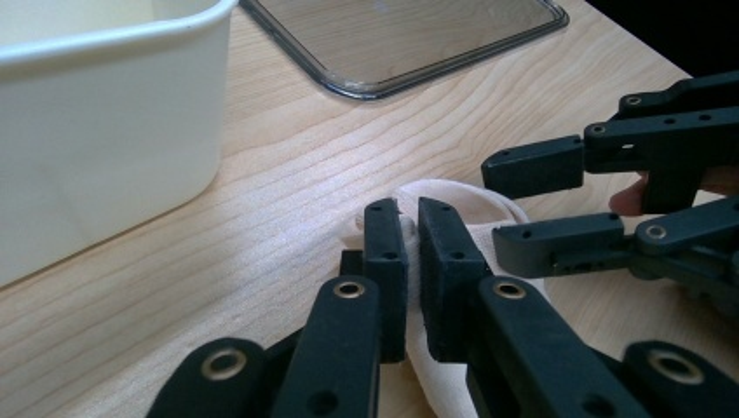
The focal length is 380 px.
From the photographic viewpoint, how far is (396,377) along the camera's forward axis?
0.131 m

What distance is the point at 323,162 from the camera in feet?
0.575

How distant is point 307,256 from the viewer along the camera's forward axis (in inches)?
5.78

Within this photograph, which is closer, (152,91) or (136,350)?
(152,91)

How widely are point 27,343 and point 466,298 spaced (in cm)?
12.1

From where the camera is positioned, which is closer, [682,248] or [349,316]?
[349,316]

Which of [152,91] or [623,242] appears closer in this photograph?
[152,91]

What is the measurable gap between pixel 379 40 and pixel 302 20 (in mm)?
50

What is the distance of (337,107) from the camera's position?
0.199 m

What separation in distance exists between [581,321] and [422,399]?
0.088 m

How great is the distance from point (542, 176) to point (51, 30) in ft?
0.603

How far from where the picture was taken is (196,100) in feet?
0.339

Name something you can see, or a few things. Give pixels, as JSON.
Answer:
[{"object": "sock", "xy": [445, 188]}]

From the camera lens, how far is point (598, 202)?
221 millimetres

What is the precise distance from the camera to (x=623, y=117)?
0.520 ft

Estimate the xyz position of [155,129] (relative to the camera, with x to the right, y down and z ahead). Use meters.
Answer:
(-0.057, -0.021, 0.101)

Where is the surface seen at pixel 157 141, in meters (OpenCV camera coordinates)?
(-0.059, -0.019, 0.105)

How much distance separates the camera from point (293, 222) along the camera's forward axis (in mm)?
153
